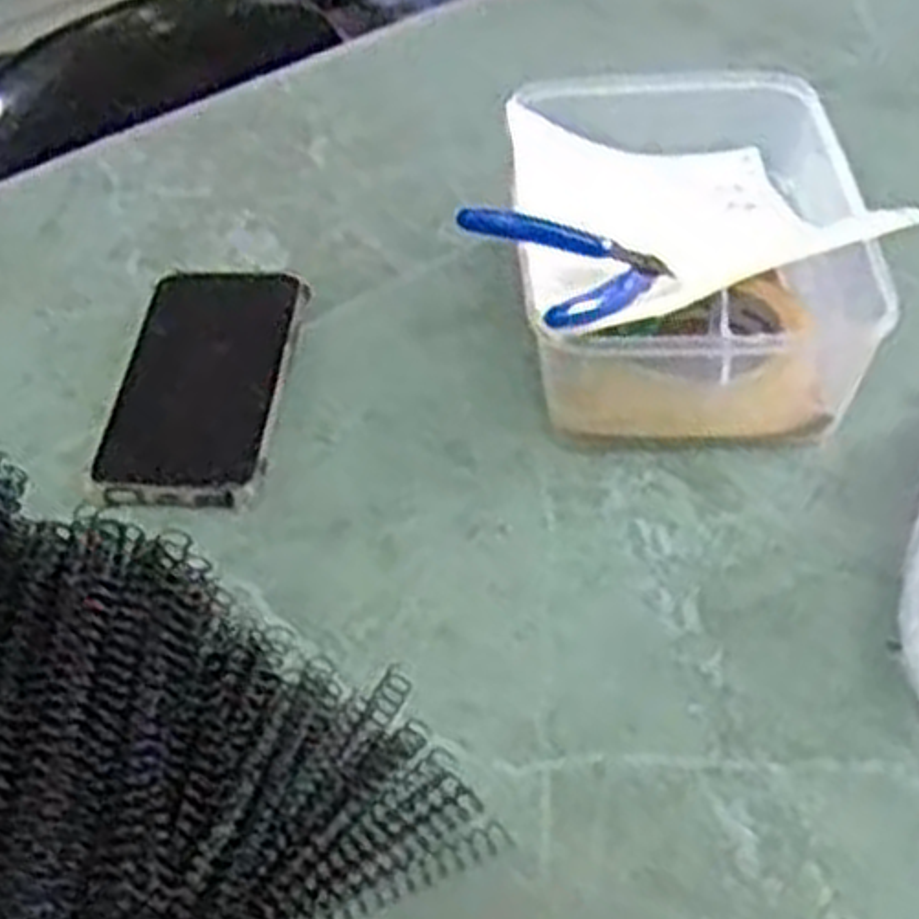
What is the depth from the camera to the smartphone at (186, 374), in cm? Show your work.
Edge pixels: (227, 272), (165, 504)
Real size across the view ≈ 11.6 cm
Apparent size = √((227 - 165)² + (504 - 272)²) = 240 px
Focal length ≈ 1470 px
Depth = focal length · real size / apparent size = 1470 · 11.6 / 240 = 71.0 cm
